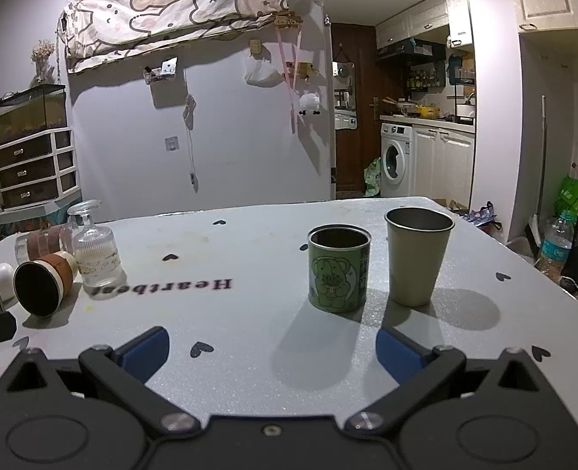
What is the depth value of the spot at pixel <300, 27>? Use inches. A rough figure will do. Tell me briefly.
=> Roughly 43 inches from the viewpoint.
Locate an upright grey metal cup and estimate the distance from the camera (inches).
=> <418, 256>, 13 inches
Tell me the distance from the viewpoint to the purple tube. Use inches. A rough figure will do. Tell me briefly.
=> The camera can't see the purple tube from here.
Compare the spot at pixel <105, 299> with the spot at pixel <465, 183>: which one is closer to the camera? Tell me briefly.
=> Looks like the spot at pixel <105, 299>.
